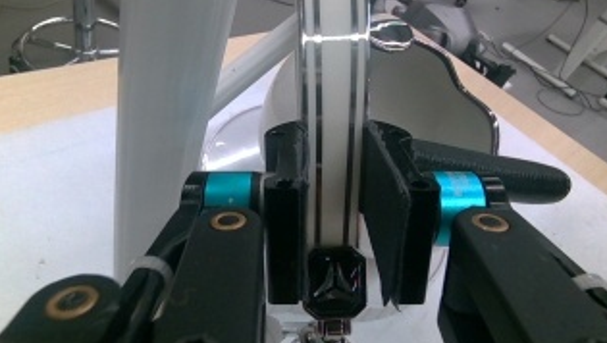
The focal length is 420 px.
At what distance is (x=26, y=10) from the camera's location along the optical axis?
1.31 m

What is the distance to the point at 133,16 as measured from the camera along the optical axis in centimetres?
7.5

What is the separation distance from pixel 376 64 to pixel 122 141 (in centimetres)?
19.7

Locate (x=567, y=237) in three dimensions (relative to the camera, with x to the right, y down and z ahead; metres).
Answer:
(0.213, 0.053, 0.341)

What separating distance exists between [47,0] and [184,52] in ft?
5.46

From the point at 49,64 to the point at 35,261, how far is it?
1.14 metres

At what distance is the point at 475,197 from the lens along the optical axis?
82 mm

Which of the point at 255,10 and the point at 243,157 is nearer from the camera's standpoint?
the point at 243,157

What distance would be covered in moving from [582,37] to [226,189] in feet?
8.92

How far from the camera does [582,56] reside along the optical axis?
89.05 inches

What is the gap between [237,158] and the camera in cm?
26.6

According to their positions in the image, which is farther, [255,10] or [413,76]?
[255,10]

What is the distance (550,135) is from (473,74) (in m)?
0.12

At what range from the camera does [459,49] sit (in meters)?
1.84

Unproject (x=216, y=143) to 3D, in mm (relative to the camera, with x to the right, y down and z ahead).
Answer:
(-56, -18, 270)

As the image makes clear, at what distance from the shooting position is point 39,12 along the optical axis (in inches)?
52.40

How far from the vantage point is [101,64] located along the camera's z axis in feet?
1.06

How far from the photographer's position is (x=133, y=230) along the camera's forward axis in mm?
99

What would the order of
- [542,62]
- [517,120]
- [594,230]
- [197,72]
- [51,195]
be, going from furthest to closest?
[542,62] → [517,120] → [594,230] → [51,195] → [197,72]

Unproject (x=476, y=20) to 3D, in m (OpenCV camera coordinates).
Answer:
(1.108, -0.969, 2.644)

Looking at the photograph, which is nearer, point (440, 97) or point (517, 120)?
point (440, 97)

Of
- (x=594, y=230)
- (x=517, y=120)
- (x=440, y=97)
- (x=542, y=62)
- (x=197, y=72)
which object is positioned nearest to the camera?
(x=197, y=72)

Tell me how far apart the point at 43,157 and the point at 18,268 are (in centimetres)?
7.1
